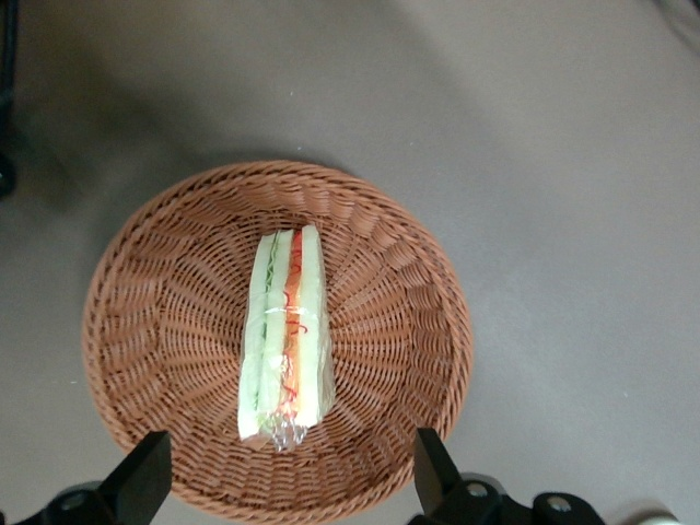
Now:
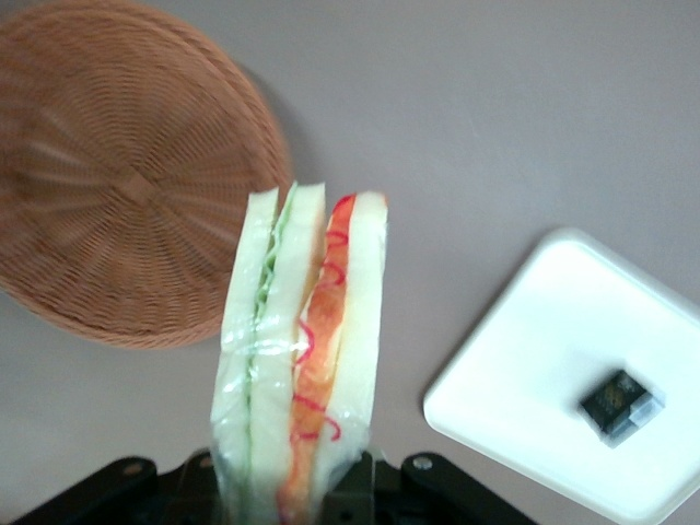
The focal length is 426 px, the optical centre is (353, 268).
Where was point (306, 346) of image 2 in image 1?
moved
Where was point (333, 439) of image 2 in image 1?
moved
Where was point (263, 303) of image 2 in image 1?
moved
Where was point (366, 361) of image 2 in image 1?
moved
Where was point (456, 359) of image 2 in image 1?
out of view
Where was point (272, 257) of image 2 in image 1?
moved
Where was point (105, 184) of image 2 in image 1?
hidden
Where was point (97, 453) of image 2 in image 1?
out of view
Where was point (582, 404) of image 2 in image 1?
out of view
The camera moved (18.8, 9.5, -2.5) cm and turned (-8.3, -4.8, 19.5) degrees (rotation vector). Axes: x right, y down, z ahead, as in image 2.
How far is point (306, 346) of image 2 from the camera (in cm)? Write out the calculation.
In image 1: it moved, so can't triangulate
Estimated depth ≈ 11.0 cm
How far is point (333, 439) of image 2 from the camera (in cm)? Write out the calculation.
In image 1: it moved, so can't triangulate
Estimated depth ≈ 10.5 cm
